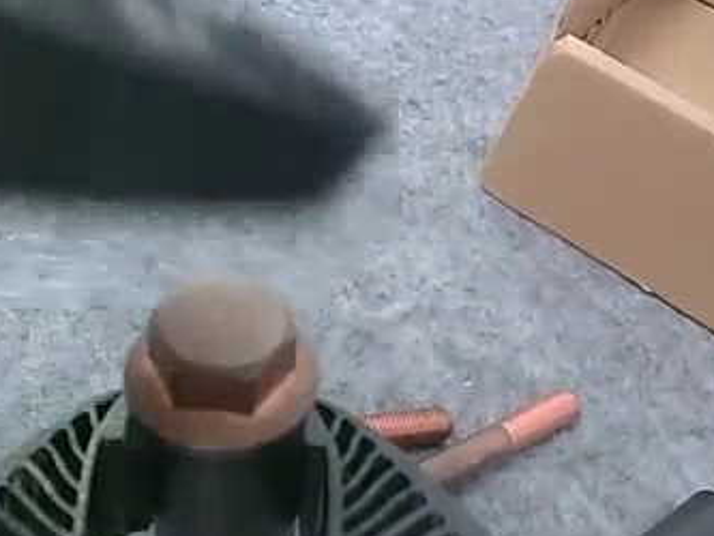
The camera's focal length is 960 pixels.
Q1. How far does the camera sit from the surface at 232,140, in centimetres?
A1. I'd say 7.3 centimetres.

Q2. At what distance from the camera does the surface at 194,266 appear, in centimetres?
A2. Around 29.2 centimetres.

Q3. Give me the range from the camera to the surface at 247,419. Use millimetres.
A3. Around 108 millimetres.

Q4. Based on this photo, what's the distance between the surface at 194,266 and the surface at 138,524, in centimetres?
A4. ~17.7 centimetres

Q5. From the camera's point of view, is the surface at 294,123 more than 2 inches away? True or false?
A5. true

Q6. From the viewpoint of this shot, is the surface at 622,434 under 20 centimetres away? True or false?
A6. false

